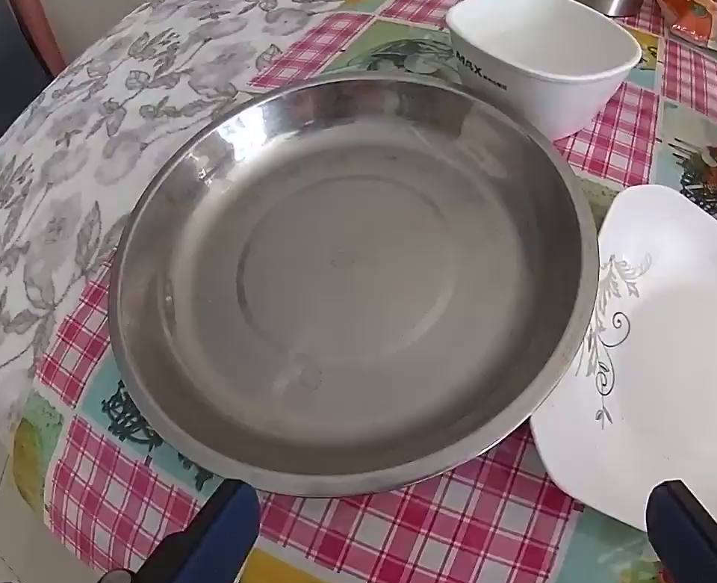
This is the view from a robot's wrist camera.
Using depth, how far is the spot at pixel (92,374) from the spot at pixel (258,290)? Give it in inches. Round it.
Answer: Close to 4in.
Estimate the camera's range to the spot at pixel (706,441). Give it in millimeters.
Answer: Estimated at 155mm.
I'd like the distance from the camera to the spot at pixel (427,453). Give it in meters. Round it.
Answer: The camera is 0.15m from the spot at pixel (427,453).
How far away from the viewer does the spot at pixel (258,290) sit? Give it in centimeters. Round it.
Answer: 23cm or so.
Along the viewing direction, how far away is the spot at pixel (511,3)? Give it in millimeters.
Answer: Maybe 258mm.
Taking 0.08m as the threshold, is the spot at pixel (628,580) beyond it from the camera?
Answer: yes
